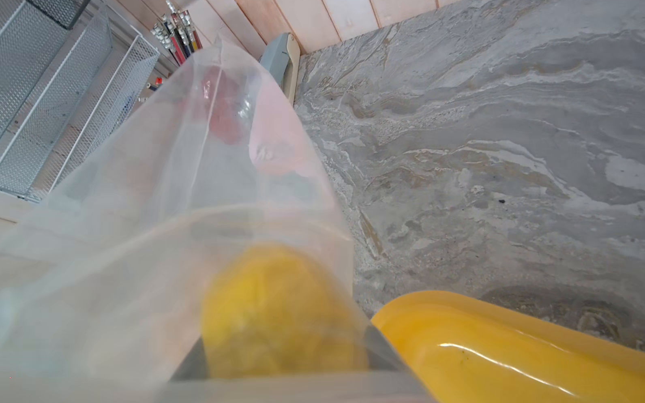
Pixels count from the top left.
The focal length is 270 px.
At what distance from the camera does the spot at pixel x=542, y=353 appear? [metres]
0.190 m
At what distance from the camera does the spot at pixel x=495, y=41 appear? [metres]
0.299 m
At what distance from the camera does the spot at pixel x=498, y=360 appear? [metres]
0.204 m
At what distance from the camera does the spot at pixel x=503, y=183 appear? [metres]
0.248 m
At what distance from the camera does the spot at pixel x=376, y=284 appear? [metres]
0.270 m
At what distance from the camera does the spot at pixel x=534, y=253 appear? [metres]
0.222 m
